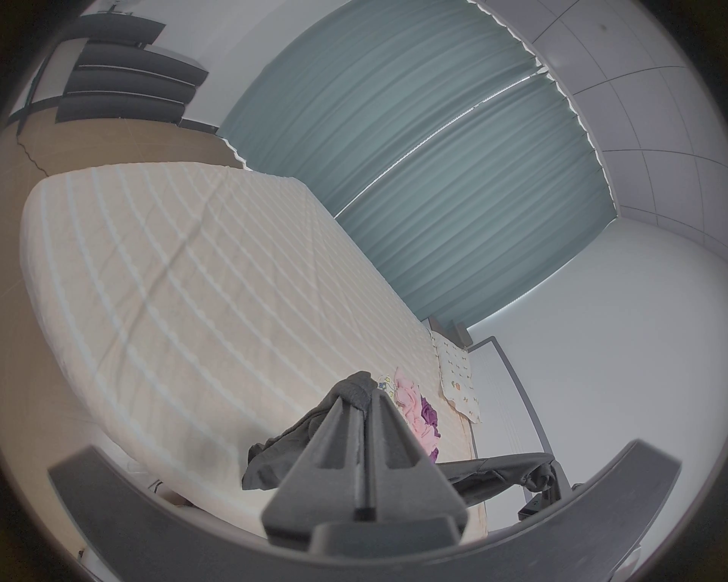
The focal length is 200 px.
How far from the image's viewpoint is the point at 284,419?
34.1 centimetres

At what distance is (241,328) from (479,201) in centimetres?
179.1

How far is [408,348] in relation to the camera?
3.487 ft

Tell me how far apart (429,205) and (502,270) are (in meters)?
0.927

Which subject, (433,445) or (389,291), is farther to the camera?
(389,291)

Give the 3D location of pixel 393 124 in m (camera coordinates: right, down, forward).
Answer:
(0.243, -1.318, 1.266)

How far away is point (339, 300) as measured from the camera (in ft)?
2.588

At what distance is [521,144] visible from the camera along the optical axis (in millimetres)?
1109

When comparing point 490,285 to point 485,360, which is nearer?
point 485,360

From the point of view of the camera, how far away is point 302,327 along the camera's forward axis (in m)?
0.542

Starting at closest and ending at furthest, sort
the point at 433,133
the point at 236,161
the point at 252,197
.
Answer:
the point at 252,197 < the point at 433,133 < the point at 236,161

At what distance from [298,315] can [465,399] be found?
3.796 feet

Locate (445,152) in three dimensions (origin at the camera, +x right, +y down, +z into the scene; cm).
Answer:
(65.2, -109.1, 129.1)

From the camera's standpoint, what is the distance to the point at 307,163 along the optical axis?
1512 millimetres

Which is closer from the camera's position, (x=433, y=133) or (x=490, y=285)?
(x=433, y=133)

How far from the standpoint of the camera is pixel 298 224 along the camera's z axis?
87.5 cm

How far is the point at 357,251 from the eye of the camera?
134.7 cm

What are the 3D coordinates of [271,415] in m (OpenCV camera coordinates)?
(-0.179, 0.247, 0.327)

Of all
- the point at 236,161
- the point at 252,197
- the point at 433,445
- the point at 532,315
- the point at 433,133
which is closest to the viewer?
the point at 433,445

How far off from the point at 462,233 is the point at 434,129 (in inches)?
34.97

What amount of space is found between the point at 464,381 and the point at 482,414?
26.9 cm

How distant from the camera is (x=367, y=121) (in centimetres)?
129.0

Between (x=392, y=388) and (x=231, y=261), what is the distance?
640mm
